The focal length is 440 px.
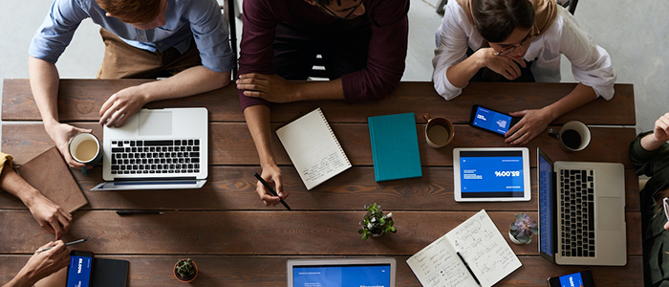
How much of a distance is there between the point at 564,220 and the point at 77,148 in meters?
1.78

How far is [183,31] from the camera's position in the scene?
5.68 feet

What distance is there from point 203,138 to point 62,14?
63 cm

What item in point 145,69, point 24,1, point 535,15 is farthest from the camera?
point 24,1

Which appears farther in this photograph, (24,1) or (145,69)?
(24,1)

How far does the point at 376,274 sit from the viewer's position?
5.17 feet

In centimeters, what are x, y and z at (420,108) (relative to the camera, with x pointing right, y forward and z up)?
(32, 168, 13)

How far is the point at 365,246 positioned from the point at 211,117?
740mm

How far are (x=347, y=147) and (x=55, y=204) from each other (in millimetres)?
1055

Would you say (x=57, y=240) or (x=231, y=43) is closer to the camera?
(x=57, y=240)

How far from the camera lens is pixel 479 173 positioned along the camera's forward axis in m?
1.64

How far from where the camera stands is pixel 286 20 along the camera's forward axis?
1.67 metres

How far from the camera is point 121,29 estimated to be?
163cm

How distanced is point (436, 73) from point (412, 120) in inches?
7.9

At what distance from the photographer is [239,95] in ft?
5.35

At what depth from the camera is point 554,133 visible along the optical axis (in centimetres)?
163

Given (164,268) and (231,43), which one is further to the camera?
(231,43)

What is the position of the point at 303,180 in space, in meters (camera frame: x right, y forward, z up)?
(-0.11, 1.61, -0.13)

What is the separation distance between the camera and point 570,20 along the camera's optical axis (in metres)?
1.57

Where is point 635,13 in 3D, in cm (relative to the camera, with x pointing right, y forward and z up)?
(174, 256, 75)

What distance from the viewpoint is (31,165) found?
1.58m

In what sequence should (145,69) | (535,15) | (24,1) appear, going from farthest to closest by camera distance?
1. (24,1)
2. (145,69)
3. (535,15)

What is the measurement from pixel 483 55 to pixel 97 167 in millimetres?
1441
